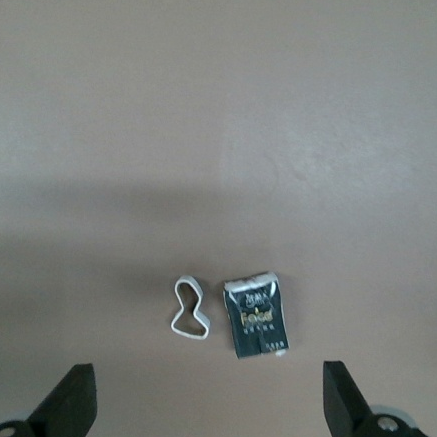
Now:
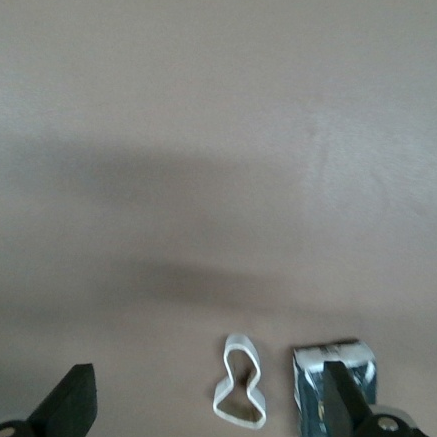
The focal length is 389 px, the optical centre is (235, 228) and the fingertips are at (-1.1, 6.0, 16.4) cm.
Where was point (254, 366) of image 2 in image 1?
[196, 294]
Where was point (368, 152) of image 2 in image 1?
[261, 141]
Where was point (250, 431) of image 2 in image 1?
[198, 341]
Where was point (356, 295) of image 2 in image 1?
[262, 239]
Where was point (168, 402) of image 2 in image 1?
[140, 328]
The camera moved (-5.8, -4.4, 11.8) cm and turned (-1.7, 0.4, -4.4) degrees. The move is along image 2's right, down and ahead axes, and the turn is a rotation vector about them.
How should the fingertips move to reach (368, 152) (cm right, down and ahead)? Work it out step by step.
Same point in image 1: (261, 141)
Lens distortion: small
With the camera's turn undone = (261, 141) rotated by (1.7, -0.4, 4.4) degrees = (266, 131)
Disparity in x = 266 - 368 = -102 px
Pixels from centre = 266 - 235 = 31 px
Depth = (focal length * move right - pixels from centre * move ahead) / disparity = (389 * (-5.8) - 31 * 11.8) / (-102) = (-2256.2 - 365.8) / (-102) = -2622 / (-102) = 25.7 cm
Right of the camera = (x - centre x) * depth / focal length = (368 - 235) * 25.7 / 389 = 8.8 cm
Down from the camera = (y - centre y) * depth / focal length = (152 - 228) * 25.7 / 389 = -5.0 cm
From the fingertips = (right, down, depth) - fingertips = (8.8, -5.0, 25.7) - (-1.1, 6.0, 16.4) = (9.9, -11.0, 9.3) cm
Is that point where the fingertips would close? no
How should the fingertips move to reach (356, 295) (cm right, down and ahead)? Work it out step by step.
Same point in image 1: (262, 239)
Lens distortion: small
With the camera's turn undone = (262, 239) rotated by (1.7, -0.4, 4.4) degrees = (259, 229)
Disparity in x = 259 - 356 = -97 px
Pixels from centre = 259 - 235 = 24 px
Depth = (focal length * move right - pixels from centre * move ahead) / disparity = (389 * (-5.8) - 24 * 11.8) / (-97) = (-2256.2 - 283.2) / (-97) = -2539.4 / (-97) = 26.2 cm
Right of the camera = (x - centre x) * depth / focal length = (356 - 235) * 26.2 / 389 = 8.1 cm
Down from the camera = (y - centre y) * depth / focal length = (295 - 228) * 26.2 / 389 = 4.5 cm
From the fingertips = (right, down, depth) - fingertips = (8.1, 4.5, 26.2) - (-1.1, 6.0, 16.4) = (9.2, -1.5, 9.8) cm
Is that point where the fingertips would close? no
